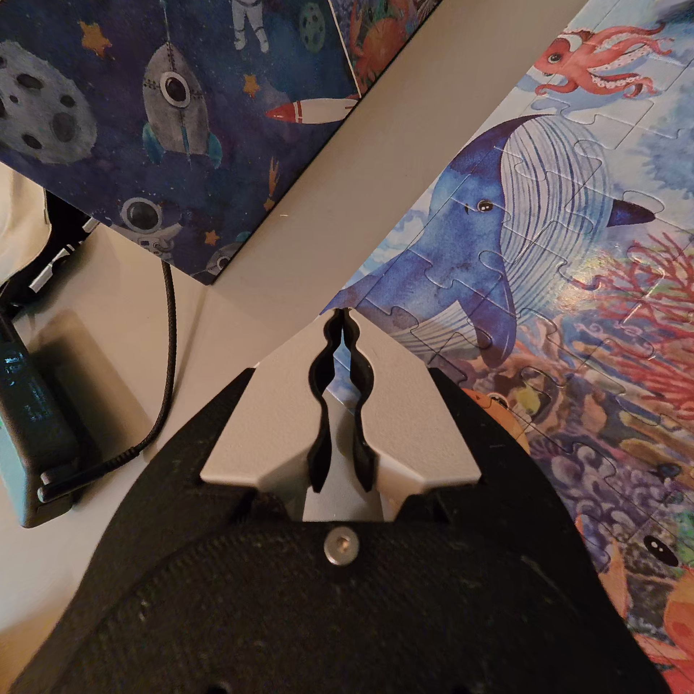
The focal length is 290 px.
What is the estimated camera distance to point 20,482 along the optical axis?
5.63 inches

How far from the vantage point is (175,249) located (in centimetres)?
15.6

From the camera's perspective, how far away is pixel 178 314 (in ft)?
0.609

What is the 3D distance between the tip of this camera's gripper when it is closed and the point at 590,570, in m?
0.123

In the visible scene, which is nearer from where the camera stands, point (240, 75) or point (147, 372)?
point (240, 75)

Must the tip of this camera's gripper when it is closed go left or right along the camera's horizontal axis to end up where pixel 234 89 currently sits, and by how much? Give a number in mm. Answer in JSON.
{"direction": "left", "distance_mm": 52}

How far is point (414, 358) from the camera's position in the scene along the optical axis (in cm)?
10.2

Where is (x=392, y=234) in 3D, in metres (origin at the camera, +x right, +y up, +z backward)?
(0.024, 0.061, -0.157)

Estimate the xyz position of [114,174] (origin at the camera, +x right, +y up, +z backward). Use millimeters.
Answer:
(-98, 73, -123)

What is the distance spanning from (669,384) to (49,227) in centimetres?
35.9

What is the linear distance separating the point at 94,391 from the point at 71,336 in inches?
1.97

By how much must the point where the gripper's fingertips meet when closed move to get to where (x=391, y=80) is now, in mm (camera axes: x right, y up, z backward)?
(27, 149, -26)

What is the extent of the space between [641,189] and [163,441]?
27.0 cm

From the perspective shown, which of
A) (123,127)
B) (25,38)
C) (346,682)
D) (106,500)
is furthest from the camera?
(106,500)

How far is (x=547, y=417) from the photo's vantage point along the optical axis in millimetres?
121

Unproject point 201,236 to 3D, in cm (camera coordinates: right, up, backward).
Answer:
(-8.0, 6.1, -16.1)

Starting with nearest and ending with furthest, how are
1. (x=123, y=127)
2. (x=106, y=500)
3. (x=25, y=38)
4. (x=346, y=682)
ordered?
(x=346, y=682) → (x=25, y=38) → (x=123, y=127) → (x=106, y=500)

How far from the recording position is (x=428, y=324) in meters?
0.142

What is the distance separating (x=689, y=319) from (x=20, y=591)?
1.206 feet

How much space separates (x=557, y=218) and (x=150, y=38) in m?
0.183

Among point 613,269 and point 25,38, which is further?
point 613,269

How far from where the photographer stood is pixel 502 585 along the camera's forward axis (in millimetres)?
46

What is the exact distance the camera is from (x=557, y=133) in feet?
0.474

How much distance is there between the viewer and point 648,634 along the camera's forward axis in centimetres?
10.0

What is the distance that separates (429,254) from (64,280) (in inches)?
10.47

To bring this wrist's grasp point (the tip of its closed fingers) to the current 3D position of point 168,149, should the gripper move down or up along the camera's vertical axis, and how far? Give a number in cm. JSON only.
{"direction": "up", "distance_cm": 7.4}

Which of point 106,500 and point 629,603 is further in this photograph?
point 106,500
